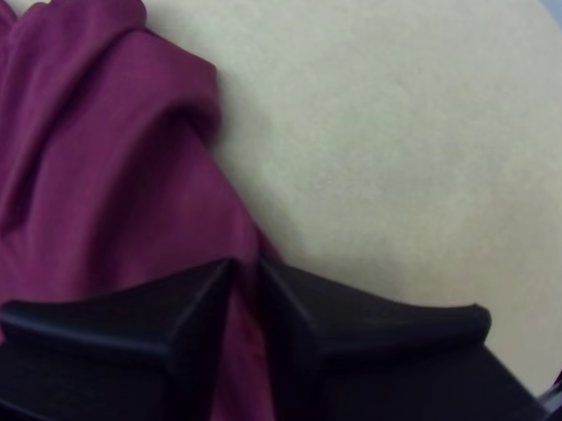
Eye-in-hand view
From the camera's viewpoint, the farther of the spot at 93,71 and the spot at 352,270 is the spot at 352,270.
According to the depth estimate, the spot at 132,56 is 0.093m from the camera.
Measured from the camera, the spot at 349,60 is 0.128m away.
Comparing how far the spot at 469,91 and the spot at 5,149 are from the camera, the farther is the spot at 469,91.
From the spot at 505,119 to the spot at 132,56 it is 0.174m.
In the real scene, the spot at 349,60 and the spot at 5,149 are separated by 0.160m, point to point.
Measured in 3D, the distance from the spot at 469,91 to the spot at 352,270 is 0.104m.
